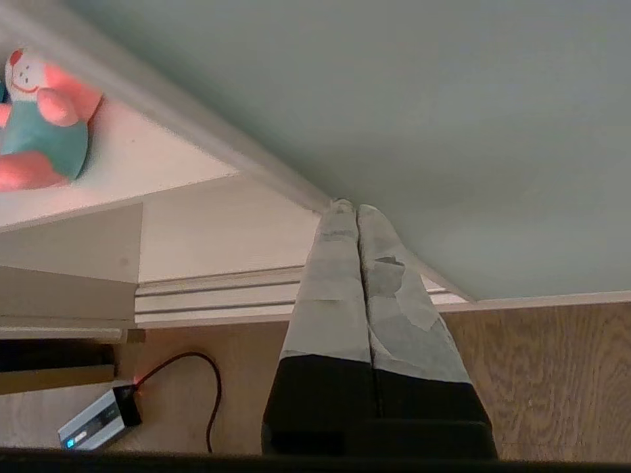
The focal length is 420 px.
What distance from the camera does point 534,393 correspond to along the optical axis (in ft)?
2.409

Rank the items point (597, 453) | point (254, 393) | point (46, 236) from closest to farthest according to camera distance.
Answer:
point (597, 453) < point (46, 236) < point (254, 393)

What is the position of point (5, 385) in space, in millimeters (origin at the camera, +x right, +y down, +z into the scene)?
(-639, 308, 864)

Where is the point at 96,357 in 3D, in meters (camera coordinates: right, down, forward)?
(-0.582, 0.323, 1.122)

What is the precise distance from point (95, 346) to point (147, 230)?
14.40 inches

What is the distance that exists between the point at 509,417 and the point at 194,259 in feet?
2.360

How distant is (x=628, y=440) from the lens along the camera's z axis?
67.0cm

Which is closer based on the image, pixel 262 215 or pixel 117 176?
pixel 117 176

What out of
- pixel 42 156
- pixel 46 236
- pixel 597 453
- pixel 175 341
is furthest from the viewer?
pixel 175 341

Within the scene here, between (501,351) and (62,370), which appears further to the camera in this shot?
(62,370)

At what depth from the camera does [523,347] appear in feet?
2.479

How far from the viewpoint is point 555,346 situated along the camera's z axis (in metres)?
0.737

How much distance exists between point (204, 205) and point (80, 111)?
56.8 cm

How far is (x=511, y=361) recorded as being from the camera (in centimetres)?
75.8

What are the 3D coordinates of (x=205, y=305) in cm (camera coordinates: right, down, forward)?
(-24.7, 15.5, 95.6)

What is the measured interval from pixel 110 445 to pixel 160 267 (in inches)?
18.34

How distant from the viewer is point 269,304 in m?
0.890

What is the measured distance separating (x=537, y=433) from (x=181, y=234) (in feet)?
2.735

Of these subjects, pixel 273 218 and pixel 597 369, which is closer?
pixel 597 369

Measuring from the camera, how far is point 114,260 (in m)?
0.976

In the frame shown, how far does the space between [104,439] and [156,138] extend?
910 millimetres

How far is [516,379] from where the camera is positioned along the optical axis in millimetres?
749

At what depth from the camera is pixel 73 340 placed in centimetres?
111.9
